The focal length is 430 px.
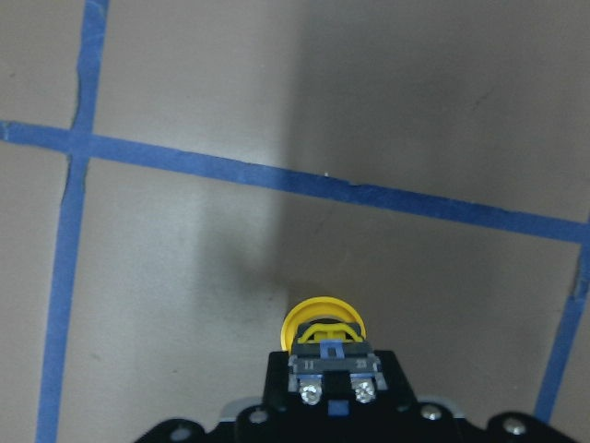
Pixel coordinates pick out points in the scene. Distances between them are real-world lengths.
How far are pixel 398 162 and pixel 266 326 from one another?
0.099 meters

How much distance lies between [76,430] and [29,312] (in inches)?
2.46

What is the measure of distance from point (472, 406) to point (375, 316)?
7.2 cm

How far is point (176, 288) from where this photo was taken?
19.9 cm

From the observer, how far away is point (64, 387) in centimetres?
20.2

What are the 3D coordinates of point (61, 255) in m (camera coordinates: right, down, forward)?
(-0.108, 0.016, 0.193)

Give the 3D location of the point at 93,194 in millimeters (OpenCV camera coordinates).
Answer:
(-92, -12, 190)

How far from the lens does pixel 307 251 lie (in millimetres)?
201

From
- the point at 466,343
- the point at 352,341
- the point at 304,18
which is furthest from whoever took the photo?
the point at 466,343

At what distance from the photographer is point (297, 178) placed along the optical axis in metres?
0.196

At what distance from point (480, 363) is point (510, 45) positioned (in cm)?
15.4

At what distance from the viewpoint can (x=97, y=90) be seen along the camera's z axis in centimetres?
18.4

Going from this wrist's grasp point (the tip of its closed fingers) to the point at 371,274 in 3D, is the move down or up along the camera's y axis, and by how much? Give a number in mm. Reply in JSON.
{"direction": "up", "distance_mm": 33}

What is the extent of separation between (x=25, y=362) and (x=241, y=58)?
0.172 meters

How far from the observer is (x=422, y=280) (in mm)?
207

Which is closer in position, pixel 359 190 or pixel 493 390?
pixel 359 190

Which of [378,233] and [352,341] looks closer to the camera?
[352,341]

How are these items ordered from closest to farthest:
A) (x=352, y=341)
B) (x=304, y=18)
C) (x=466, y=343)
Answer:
(x=352, y=341) < (x=304, y=18) < (x=466, y=343)

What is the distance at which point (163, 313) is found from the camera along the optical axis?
0.657 ft

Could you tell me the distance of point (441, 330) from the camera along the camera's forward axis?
0.695ft

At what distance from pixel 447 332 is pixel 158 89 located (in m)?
0.178

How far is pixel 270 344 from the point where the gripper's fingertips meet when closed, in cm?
5.3

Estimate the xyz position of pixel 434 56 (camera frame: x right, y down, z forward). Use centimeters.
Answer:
(6.1, -7.4, 19.2)

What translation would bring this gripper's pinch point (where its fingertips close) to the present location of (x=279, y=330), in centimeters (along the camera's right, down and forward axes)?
(-2.1, -0.5, 4.5)

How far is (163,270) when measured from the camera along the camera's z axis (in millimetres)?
197

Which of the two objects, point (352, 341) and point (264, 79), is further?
point (264, 79)

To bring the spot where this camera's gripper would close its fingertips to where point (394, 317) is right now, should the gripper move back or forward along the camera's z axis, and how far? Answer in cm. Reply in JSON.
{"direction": "forward", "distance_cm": 4.9}
